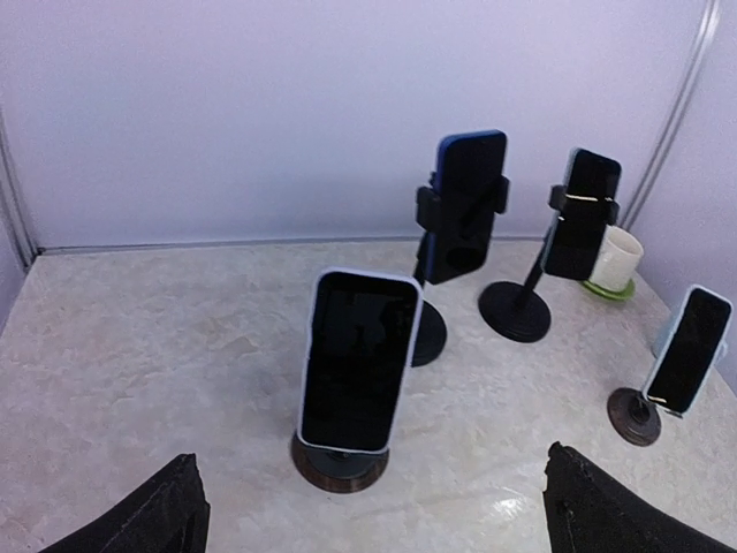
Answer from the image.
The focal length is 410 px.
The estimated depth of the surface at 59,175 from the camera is 45.3 centimeters.
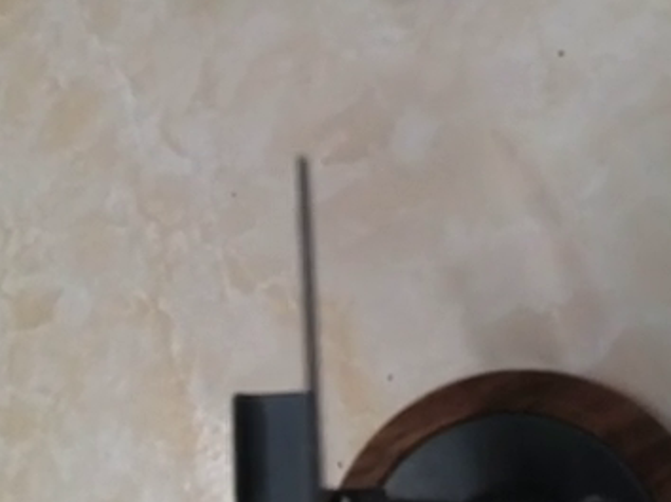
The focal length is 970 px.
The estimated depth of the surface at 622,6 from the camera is 25.2 centimeters.
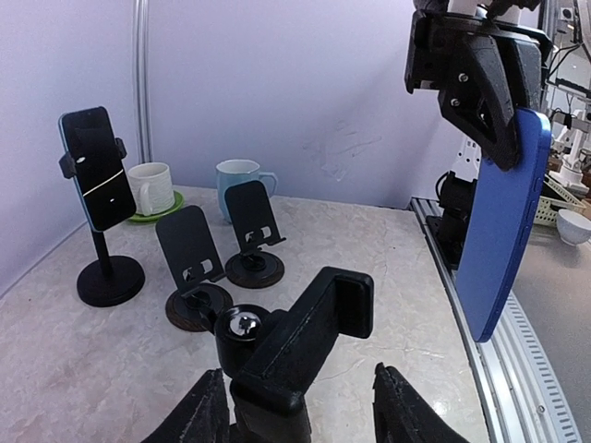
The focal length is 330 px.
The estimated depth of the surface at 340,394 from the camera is 31.9 centimeters.
